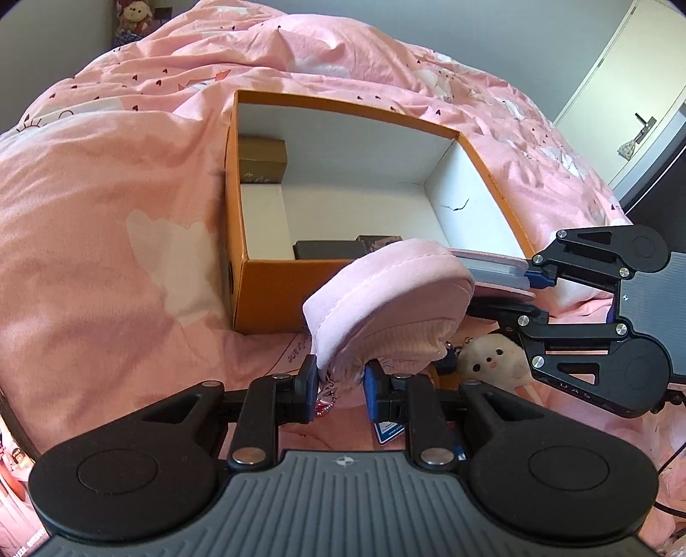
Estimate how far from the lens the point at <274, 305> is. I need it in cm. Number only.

23.1

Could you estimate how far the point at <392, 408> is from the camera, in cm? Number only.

9.7

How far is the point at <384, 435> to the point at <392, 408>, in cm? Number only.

18.8

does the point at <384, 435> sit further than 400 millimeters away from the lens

no

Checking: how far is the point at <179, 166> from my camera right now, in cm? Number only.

30.3

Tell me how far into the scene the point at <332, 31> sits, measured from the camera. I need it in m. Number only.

0.550

